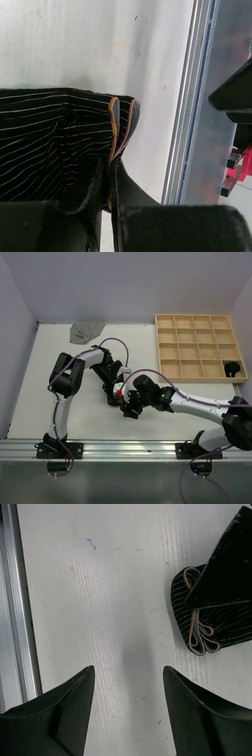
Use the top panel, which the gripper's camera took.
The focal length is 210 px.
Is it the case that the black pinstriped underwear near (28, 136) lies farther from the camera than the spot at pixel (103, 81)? No
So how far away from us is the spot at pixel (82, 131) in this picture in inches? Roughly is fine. 5 inches
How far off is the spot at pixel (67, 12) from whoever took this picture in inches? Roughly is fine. 5 inches
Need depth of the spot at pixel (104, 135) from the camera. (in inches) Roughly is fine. 5 inches
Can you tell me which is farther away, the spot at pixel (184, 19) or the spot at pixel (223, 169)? The spot at pixel (223, 169)
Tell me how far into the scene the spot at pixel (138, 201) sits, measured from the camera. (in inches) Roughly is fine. 3 inches
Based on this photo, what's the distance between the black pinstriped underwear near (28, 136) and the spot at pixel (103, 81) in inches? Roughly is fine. 3 inches
